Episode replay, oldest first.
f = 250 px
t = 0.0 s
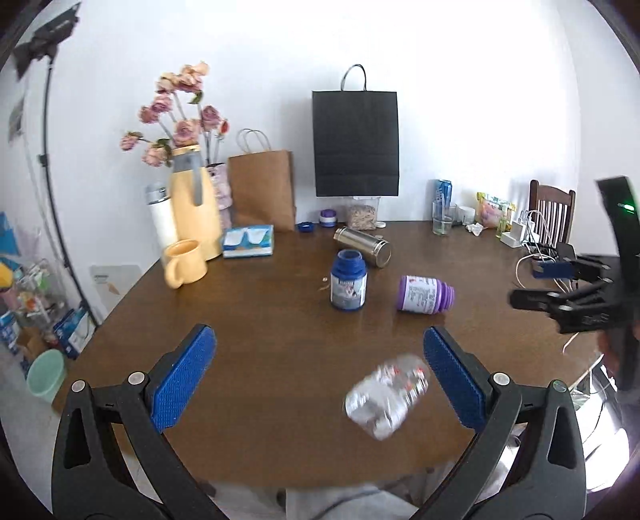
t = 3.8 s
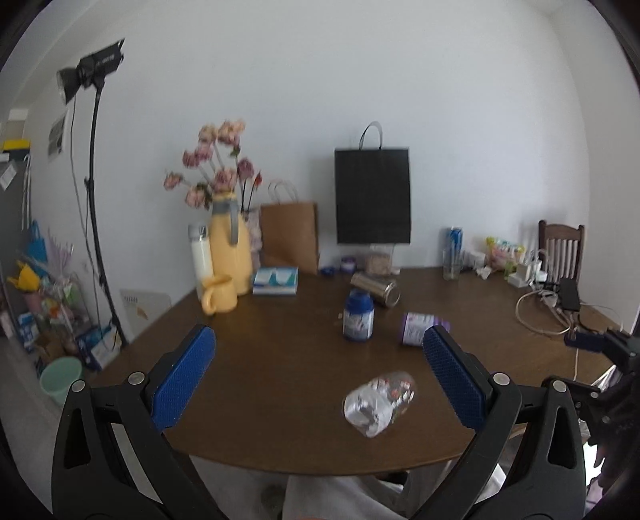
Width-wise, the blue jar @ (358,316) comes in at 0.06 m.
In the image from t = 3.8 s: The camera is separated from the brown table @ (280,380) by 0.38 m.
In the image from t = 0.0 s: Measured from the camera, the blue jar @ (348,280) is 0.40 m away.
